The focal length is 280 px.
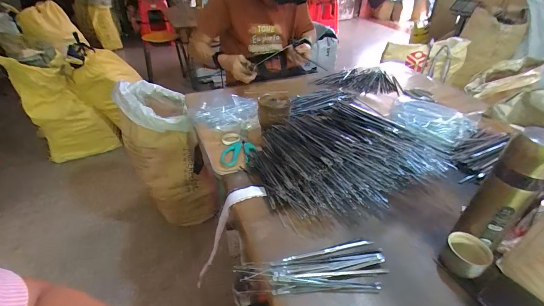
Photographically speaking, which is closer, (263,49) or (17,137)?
(263,49)

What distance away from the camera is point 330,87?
40.78 inches

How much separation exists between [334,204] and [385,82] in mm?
729

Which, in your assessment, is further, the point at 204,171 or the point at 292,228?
the point at 204,171

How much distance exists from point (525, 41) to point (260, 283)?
242.4 cm

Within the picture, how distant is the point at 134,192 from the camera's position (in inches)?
53.35

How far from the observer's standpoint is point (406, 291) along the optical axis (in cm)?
43.9

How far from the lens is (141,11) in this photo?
2.342 metres

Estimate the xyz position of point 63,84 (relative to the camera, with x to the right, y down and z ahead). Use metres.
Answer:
(-1.049, -0.346, 1.417)

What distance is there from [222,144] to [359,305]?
0.484m

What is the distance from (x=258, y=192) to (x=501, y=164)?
1.353 ft

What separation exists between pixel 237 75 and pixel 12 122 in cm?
163.3

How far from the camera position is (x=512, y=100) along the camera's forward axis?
1119mm

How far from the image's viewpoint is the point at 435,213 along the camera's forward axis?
1.884 ft

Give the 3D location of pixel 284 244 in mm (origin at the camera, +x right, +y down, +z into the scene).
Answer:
(23, 163, 502)

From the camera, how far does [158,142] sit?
3.409 ft

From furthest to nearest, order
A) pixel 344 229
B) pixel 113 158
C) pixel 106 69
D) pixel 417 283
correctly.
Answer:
pixel 113 158 → pixel 106 69 → pixel 344 229 → pixel 417 283

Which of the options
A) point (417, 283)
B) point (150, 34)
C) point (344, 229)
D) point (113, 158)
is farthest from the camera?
point (150, 34)

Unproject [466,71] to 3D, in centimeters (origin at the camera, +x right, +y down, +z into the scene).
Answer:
(139.5, -58.4, 201.8)

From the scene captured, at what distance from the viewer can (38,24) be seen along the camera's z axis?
2.167 metres

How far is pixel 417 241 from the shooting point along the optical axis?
511mm

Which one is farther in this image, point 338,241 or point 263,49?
point 263,49

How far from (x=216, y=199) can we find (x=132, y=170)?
54.9cm
